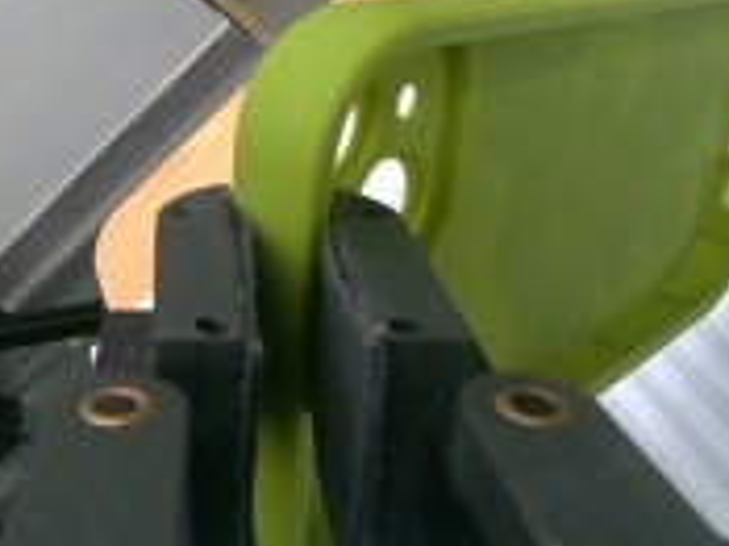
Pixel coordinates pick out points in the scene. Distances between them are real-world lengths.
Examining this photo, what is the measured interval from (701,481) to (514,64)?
152 mm

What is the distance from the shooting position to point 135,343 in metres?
0.089

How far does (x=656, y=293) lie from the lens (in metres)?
0.212

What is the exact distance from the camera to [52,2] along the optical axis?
1.285 m

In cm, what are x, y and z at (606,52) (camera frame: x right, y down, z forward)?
(3.9, -3.7, 15.9)

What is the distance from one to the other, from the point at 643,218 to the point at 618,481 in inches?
5.38

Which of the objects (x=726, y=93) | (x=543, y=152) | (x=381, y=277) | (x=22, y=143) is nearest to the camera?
(x=381, y=277)

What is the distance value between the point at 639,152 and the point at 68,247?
1.514m

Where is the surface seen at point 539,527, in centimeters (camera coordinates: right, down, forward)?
(1.1, 1.6, 6.2)

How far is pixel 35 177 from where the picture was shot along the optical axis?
4.870 ft

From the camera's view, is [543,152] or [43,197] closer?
[543,152]

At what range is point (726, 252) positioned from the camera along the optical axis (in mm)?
217

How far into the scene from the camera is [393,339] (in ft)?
0.256

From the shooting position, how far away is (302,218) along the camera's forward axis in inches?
3.84

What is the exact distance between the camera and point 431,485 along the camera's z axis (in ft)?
0.267

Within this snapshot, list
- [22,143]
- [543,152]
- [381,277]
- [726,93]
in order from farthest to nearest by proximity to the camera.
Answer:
[22,143] → [726,93] → [543,152] → [381,277]

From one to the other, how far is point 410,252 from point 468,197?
0.160 ft

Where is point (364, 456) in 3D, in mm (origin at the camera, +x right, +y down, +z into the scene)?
(0, 16, 82)

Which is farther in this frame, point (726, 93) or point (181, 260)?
point (726, 93)

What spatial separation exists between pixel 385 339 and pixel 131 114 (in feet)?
4.908

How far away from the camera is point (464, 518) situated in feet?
0.246

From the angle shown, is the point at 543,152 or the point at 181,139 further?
the point at 181,139
